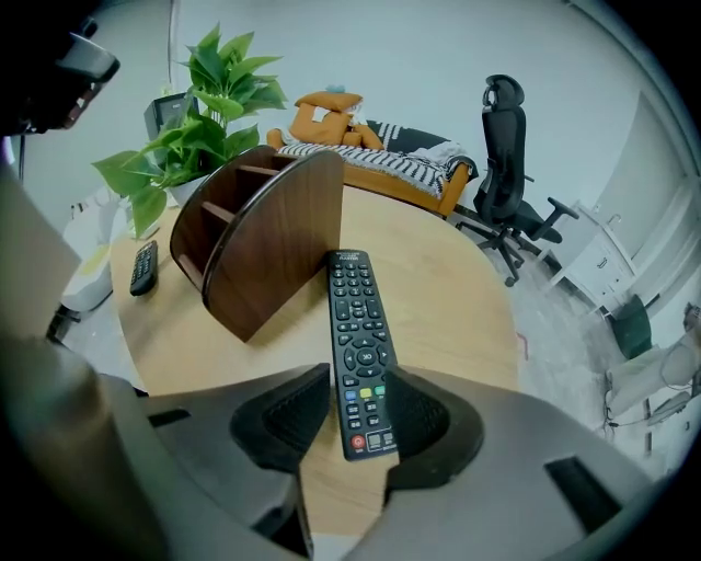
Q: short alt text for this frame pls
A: Gripper view of a tabletop in a furnished room
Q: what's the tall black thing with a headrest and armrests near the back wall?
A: It's an office chair.
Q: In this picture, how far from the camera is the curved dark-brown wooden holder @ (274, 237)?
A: Estimated at 110 millimeters.
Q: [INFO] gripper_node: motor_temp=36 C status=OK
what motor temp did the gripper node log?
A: The gripper node logged a motor temp of 36 C.
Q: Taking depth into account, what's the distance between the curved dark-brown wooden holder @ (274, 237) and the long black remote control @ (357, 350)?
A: approx 104 millimeters
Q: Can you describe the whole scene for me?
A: A gripper is positioned over a black remote on a light wooden table, with a dark-brown wooden holder, a second remote and a leafy green plant nearby. Behind the table there's an orange sofa with cushions and a striped throw, plus a black office chair and a white cabinet. The wide-angle lens leaves dark corners around the view.
